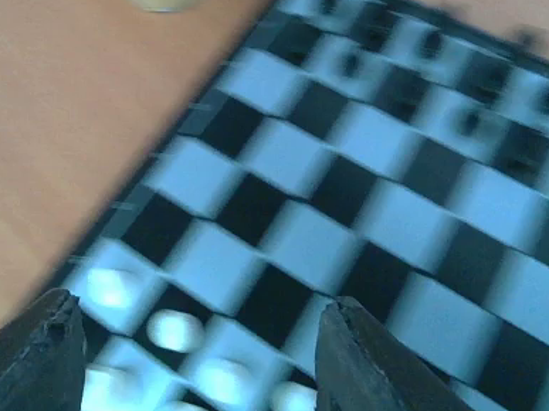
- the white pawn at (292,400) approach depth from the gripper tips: 77 millimetres
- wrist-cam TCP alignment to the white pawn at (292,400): Right: 35 millimetres, then down: 126 millimetres
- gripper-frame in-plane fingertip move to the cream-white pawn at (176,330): Left: 13 millimetres, then down: 112 millimetres
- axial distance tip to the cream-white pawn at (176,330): 99 millimetres
